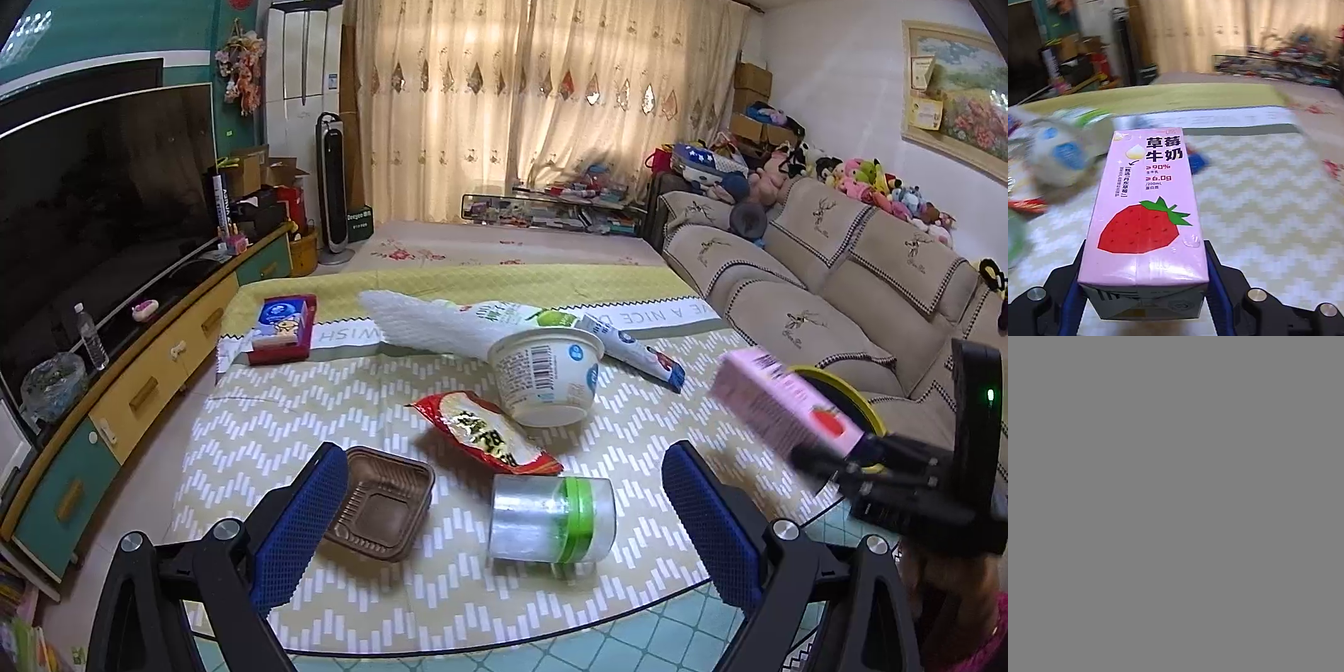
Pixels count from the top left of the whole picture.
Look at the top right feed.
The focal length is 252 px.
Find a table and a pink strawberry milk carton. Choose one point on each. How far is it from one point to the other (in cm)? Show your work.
Table: pixel (1271, 204), depth ≈ 23.1 cm
Pink strawberry milk carton: pixel (1144, 212), depth ≈ 11.2 cm
Difference in the image plane ≈ 12.7 cm
Depth difference = 23.1 - 11.2 = 11.9 cm
Distance = √(difference in the image plane² + depth difference²) = √(12.7² + 11.9²) = 17.4 cm
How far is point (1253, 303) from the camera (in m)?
0.069
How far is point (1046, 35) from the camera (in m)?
2.067
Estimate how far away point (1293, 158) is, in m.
0.275
